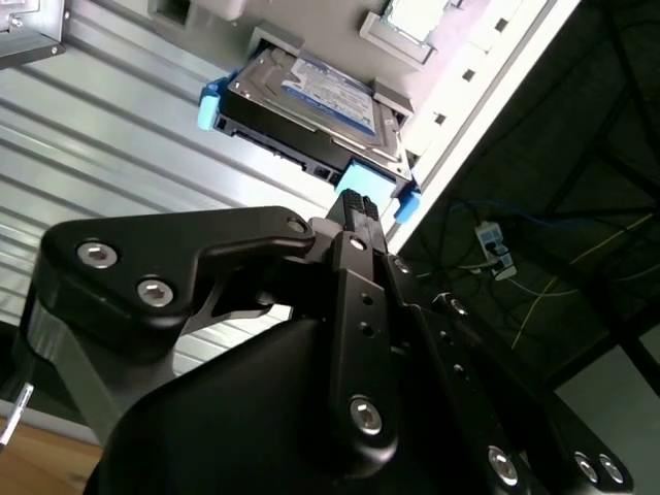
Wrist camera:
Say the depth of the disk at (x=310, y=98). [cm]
22.8 cm.
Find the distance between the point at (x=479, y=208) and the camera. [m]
1.298 m.
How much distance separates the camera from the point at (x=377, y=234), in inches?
5.8 in.
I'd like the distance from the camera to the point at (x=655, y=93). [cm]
107.5 cm.
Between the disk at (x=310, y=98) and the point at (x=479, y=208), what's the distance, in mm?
1177 mm.
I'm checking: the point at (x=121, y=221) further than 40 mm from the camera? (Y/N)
Y.
